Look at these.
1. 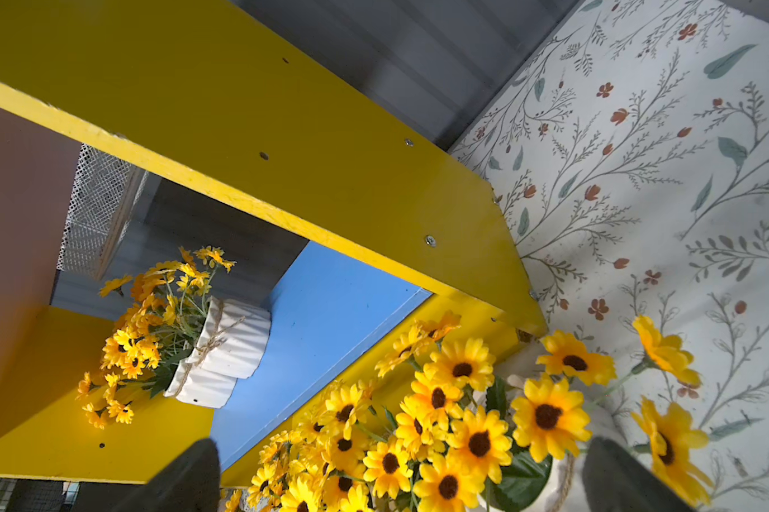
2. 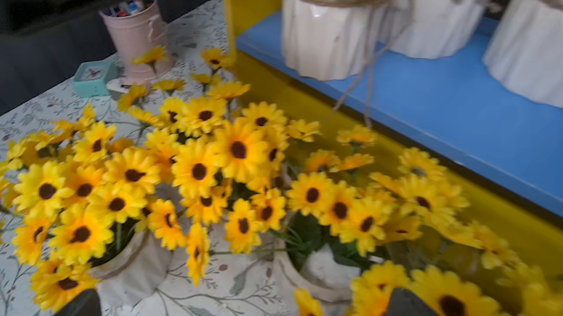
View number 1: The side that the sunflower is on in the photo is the right.
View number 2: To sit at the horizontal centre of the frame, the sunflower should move right.
